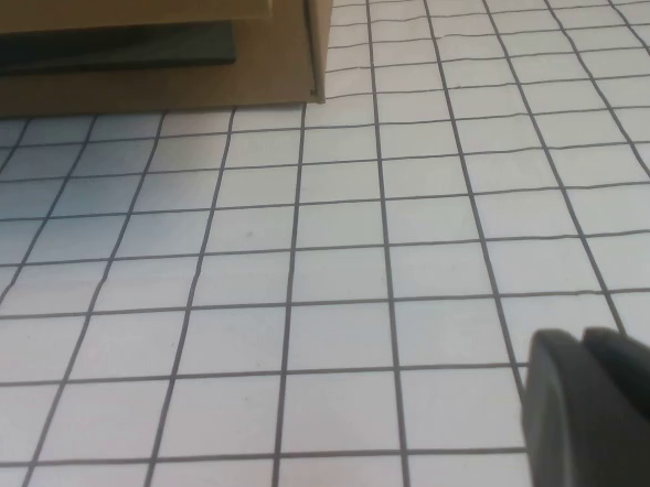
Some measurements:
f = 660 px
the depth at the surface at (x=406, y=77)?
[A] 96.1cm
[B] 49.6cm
B

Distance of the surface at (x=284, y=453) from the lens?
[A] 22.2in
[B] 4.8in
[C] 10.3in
C

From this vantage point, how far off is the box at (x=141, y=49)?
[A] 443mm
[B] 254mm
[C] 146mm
A

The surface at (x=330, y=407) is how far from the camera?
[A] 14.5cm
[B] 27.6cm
B

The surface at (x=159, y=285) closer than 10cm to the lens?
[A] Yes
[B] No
B

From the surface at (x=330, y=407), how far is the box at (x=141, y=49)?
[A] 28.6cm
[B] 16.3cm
A

